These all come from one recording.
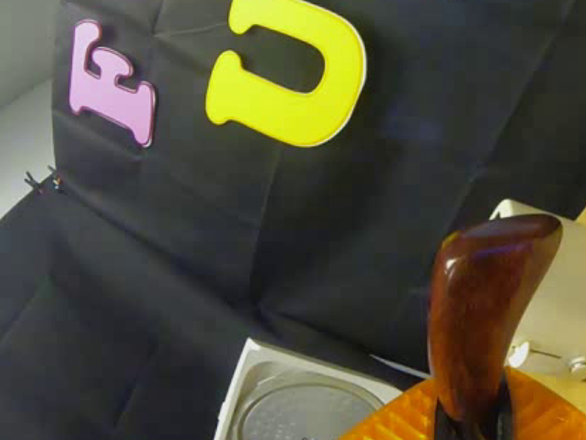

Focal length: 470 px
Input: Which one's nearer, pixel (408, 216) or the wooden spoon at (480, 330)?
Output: wooden spoon at (480, 330)
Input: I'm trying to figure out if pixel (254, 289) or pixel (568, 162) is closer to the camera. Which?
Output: pixel (568, 162)
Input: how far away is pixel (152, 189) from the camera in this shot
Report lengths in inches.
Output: 49.0
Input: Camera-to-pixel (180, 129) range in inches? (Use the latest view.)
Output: 41.9
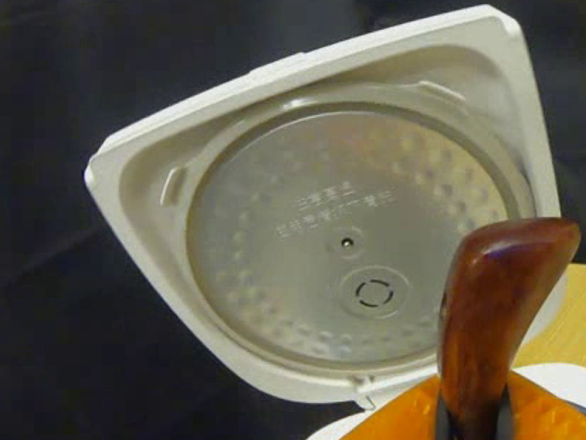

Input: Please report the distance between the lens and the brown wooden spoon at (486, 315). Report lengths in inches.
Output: 3.6
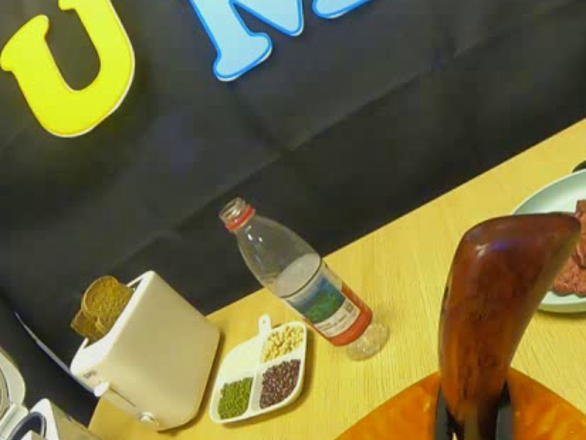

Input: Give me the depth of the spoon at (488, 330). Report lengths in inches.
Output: 3.6
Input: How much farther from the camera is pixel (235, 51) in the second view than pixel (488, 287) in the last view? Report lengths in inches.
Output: 29.7
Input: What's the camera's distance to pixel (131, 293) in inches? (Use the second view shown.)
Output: 30.9
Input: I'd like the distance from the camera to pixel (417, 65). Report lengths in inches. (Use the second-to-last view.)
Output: 8.7
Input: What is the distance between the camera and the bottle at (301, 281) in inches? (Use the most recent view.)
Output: 17.0
